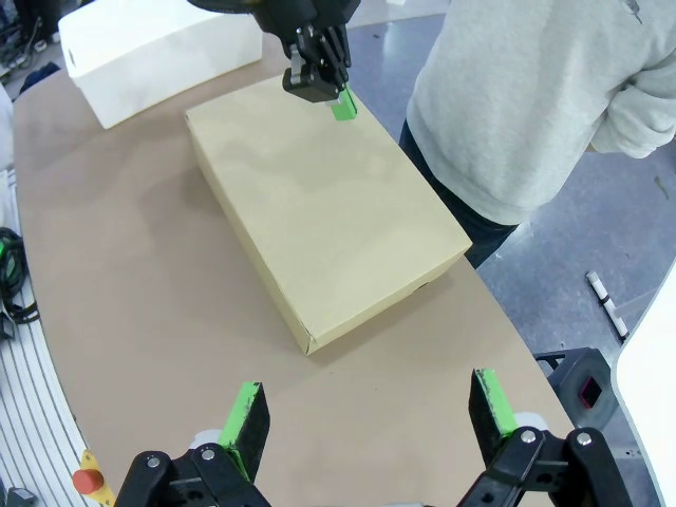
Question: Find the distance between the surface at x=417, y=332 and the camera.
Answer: The surface at x=417, y=332 sits about 49.9 centimeters away.

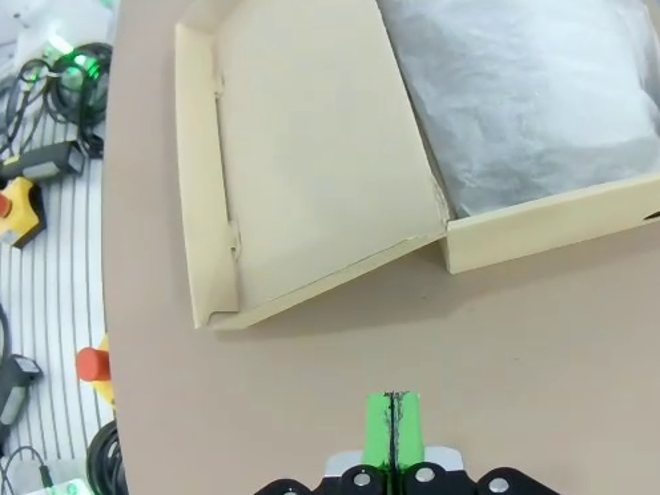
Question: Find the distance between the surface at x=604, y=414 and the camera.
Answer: The surface at x=604, y=414 sits about 30.9 centimeters away.

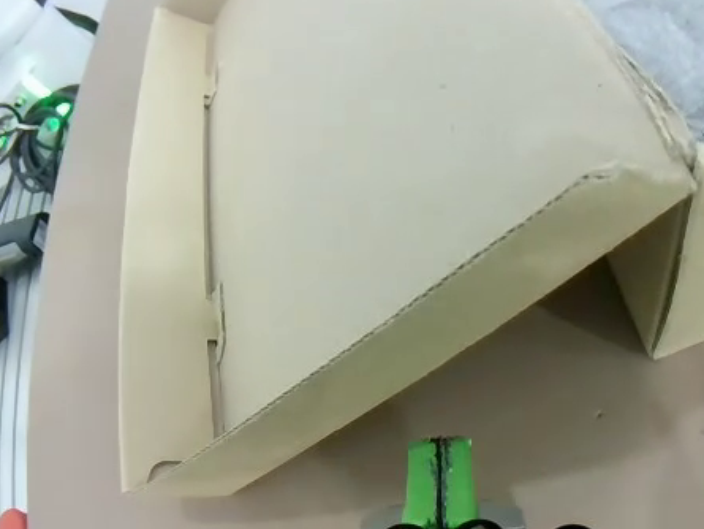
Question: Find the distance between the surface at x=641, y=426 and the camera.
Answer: The surface at x=641, y=426 sits about 17.6 centimeters away.

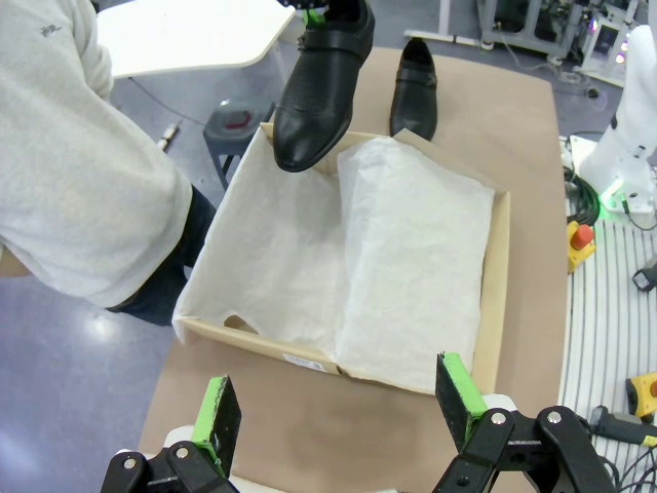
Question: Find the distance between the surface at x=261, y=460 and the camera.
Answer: The surface at x=261, y=460 sits about 46.6 centimeters away.

